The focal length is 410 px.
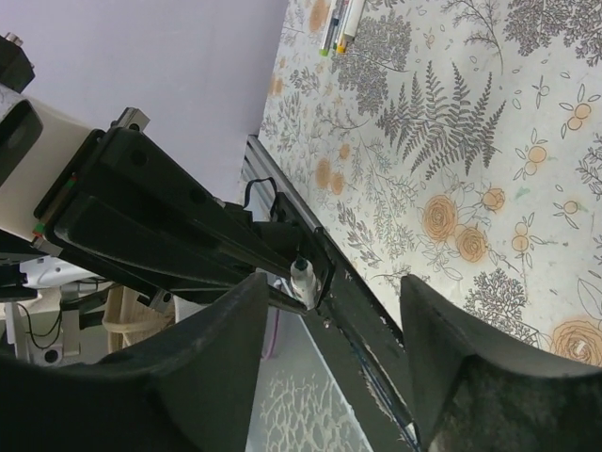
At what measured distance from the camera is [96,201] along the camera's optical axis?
0.609ft

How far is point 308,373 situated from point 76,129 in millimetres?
439

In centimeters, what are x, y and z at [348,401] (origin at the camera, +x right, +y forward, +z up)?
(5.4, 45.1, -19.7)

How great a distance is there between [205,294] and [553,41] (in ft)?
0.889

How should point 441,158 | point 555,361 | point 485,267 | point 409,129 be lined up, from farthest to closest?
point 409,129, point 441,158, point 485,267, point 555,361

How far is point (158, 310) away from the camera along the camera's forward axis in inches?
9.82

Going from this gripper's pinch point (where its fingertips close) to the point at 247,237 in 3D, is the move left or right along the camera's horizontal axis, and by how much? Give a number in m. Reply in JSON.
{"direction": "left", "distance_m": 0.039}

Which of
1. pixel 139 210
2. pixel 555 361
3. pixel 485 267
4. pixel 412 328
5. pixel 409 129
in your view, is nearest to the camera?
pixel 555 361

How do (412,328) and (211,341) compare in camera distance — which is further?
(412,328)

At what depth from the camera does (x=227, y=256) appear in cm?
21.6

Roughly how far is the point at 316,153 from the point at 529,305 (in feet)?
1.139

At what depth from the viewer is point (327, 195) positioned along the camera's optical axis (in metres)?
0.514

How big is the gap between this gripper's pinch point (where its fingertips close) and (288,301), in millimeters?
74

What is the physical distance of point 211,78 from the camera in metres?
0.717

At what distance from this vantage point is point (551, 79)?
0.252m

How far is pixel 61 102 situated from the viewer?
2.167ft

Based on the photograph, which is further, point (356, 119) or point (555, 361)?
point (356, 119)

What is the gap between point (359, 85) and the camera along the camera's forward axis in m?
0.456

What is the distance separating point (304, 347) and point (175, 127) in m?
0.445

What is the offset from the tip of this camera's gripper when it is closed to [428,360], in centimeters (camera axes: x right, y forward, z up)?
(2.0, -4.8, -1.5)

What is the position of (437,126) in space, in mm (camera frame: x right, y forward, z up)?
(119, 344, 86)

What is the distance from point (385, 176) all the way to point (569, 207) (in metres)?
0.192

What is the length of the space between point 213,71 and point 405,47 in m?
0.421

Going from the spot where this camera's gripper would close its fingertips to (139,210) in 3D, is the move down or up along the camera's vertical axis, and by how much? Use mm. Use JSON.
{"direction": "up", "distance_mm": 26}

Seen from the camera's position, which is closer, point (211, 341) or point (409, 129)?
point (211, 341)

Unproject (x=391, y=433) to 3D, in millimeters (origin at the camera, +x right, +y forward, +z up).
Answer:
(88, 382, -200)

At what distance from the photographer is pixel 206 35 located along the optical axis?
2.228 ft
